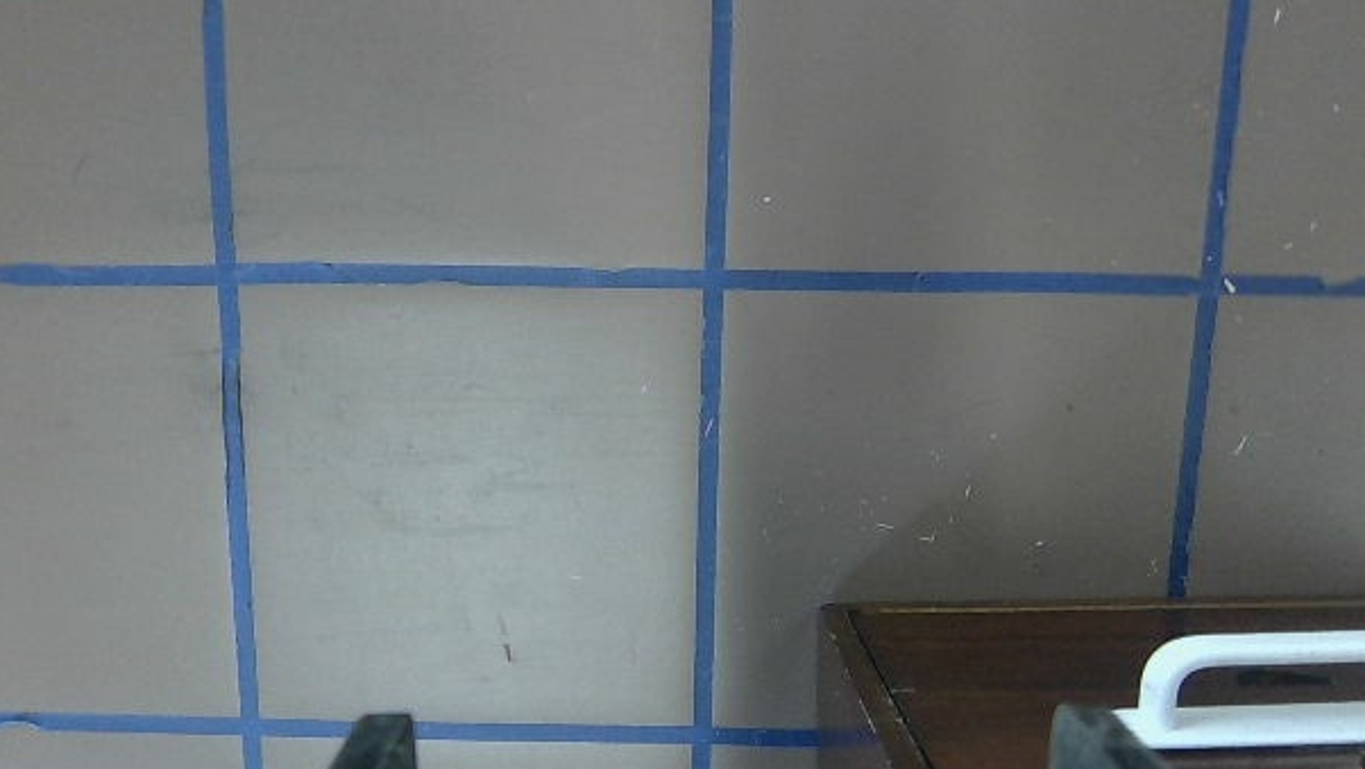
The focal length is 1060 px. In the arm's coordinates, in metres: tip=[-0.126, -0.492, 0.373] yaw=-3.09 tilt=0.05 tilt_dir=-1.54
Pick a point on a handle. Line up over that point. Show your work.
Handle: at (1332, 647)
Spot straight below the gripper: (696, 424)
Offset right in the picture ≈ 0.233 m
Offset up in the picture ≈ -0.069 m
Picture right, in the arm's axes = (cos(yaw), sin(yaw)) = (cos(-3.09), sin(-3.09)) = (-0.999, -0.052)
Picture up, in the arm's axes = (-sin(yaw), cos(yaw)) = (0.052, -0.999)
Move = offset right × picture right + offset up × picture up = 0.233 × (-0.999, -0.052) + (-0.069) × (0.052, -0.999) = (-0.236, 0.057) m
New position = tip + move = (-0.126, -0.492) + (-0.236, 0.057) = (-0.362, -0.435) m
Distance to move = √((-0.236)² + 0.057²) = 0.243 m
Already lined up (within 0.02 m)? 0.243 ≥ 0.02, so no
